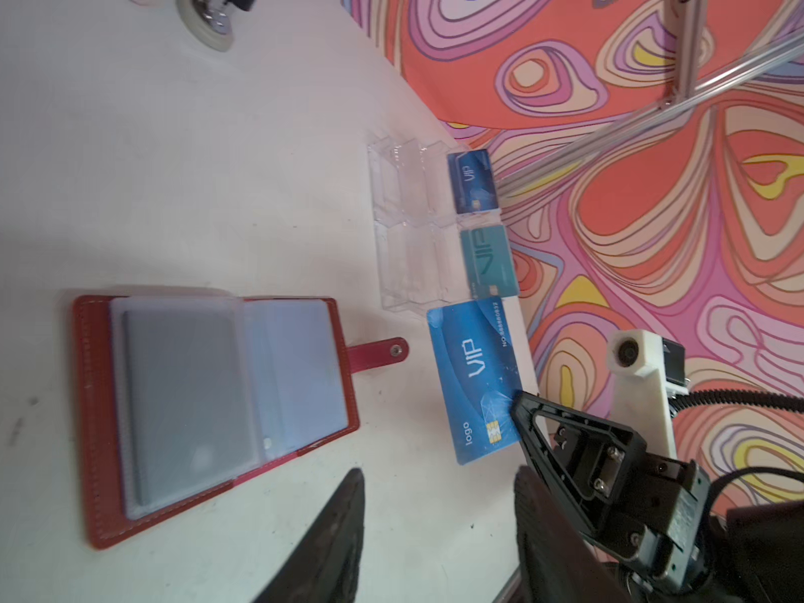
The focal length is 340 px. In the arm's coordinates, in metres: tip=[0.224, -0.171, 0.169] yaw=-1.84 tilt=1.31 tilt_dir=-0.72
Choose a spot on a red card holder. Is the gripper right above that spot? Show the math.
Red card holder: at (111, 526)
Where the gripper would land: (176, 506)
Error right in the picture ≈ -0.021 m
Error up in the picture ≈ -0.007 m
Picture right, in the arm's axes = (cos(yaw), sin(yaw)) = (cos(-1.84), sin(-1.84)) = (-0.266, -0.964)
Picture up, in the arm's axes = (-sin(yaw), cos(yaw)) = (0.964, -0.266)
Move = error right × picture right + error up × picture up = -0.021 × (-0.266, -0.964) + (-0.007) × (0.964, -0.266) = (-0.001, 0.022) m
Target = tip + move = (0.224, -0.171) + (-0.001, 0.022) = (0.223, -0.149) m
Distance to move = √((-0.001)² + 0.022²) = 0.022 m
Lined up (within 0.02 m)? 0.022 ≥ 0.02, so no
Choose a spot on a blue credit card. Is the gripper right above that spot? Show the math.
Blue credit card: at (469, 327)
Where the gripper would land: (176, 506)
Error right in the picture ≈ 0.070 m
Error up in the picture ≈ 0.087 m
Picture right, in the arm's axes = (cos(yaw), sin(yaw)) = (cos(-1.84), sin(-1.84)) = (-0.266, -0.964)
Picture up, in the arm's axes = (-sin(yaw), cos(yaw)) = (0.964, -0.266)
Move = error right × picture right + error up × picture up = 0.070 × (-0.266, -0.964) + 0.087 × (0.964, -0.266) = (0.065, -0.091) m
Target = tip + move = (0.224, -0.171) + (0.065, -0.091) = (0.289, -0.262) m
Distance to move = √(0.065² + (-0.091)²) = 0.112 m
Lined up (within 0.02 m)? 0.112 ≥ 0.02, so no
